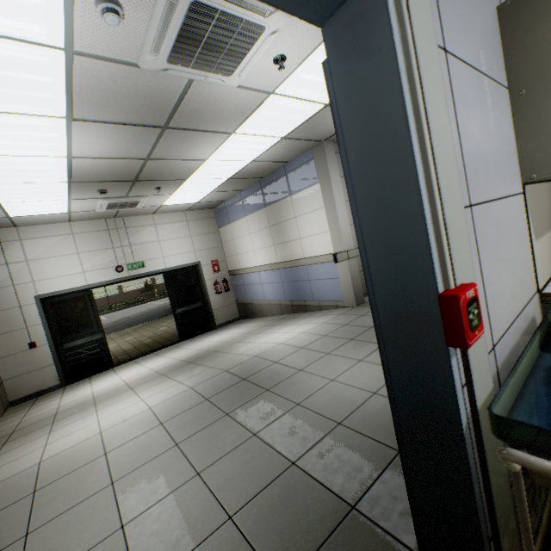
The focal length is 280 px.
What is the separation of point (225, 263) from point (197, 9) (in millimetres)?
7699

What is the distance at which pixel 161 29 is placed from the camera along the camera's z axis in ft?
6.75

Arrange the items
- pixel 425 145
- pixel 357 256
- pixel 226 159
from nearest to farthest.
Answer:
1. pixel 425 145
2. pixel 226 159
3. pixel 357 256

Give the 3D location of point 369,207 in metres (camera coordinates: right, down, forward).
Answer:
(0.29, -0.20, 0.83)

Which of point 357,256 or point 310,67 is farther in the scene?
point 357,256

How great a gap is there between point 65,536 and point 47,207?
579 centimetres

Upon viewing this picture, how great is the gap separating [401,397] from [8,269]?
8.35 m

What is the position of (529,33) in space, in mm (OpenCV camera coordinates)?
(1104, -1052, 1195)

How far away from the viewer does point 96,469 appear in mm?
2311

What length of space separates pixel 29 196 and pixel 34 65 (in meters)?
3.48

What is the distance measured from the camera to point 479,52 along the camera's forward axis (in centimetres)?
107

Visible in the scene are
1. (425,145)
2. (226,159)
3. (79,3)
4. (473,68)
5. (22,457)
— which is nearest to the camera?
(425,145)

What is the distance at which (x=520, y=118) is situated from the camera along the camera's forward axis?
1.28 m

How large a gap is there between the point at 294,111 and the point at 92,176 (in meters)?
3.37

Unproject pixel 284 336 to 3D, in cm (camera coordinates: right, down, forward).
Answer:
(16, 106, 483)

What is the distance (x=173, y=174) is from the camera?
5.23 meters

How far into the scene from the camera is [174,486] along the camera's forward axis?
1.93 meters

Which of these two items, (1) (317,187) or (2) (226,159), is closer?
(2) (226,159)

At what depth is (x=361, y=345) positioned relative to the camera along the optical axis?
3.60 m

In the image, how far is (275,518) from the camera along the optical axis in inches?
60.4

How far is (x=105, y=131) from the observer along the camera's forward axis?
330cm

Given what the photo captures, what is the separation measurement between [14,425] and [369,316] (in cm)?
596

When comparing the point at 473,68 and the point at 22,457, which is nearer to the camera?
the point at 473,68
